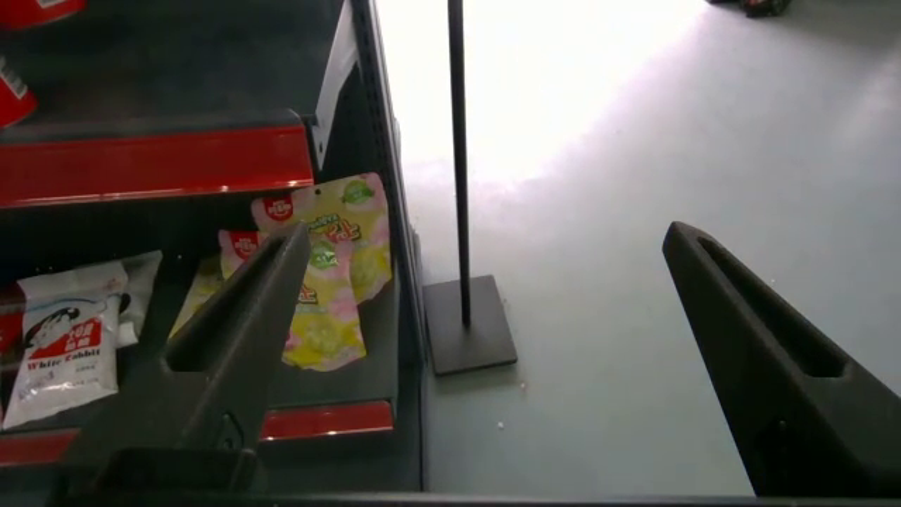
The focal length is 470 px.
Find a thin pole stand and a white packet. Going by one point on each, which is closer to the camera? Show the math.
Thin pole stand: at (470, 338), depth ≈ 120.4 cm
White packet: at (71, 318), depth ≈ 66.6 cm
Comparison: 66.6 < 120.4
Closer: white packet
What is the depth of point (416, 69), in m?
2.059
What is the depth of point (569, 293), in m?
1.371
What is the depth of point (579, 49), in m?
2.209
